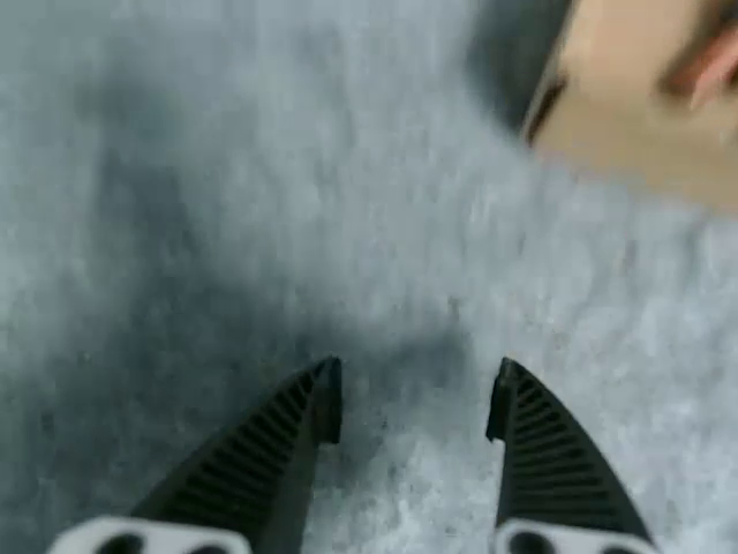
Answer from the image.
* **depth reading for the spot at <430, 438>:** 13.8 cm
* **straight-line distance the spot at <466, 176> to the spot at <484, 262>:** 2.6 cm
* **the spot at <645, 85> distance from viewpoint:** 15.0 cm
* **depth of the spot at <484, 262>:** 14.6 cm
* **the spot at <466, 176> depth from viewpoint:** 15.1 cm
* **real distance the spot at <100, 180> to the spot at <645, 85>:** 16.1 cm
